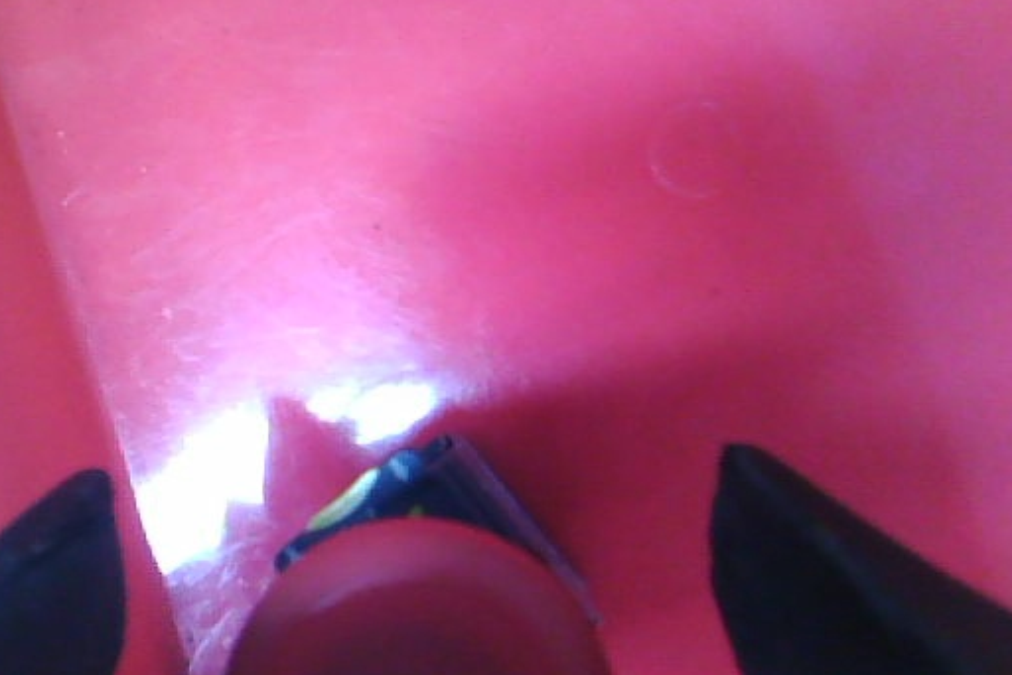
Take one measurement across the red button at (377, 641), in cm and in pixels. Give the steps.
True size ~ 3.3 cm
Edges: (239, 641), (600, 641)
Size in the image = 600 - 239 = 361 px
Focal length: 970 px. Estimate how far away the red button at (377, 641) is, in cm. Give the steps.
Distance from the camera = focal length * true size / size in the image = 970 * 3.3 / 361 = 8.9 cm
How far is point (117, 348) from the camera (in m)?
0.172
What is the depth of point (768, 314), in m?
0.164
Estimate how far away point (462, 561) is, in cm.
8.9
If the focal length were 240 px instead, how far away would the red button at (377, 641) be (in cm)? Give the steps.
Distance from the camera = focal length * true size / size in the image = 240 * 3.3 / 361 = 2.2 cm
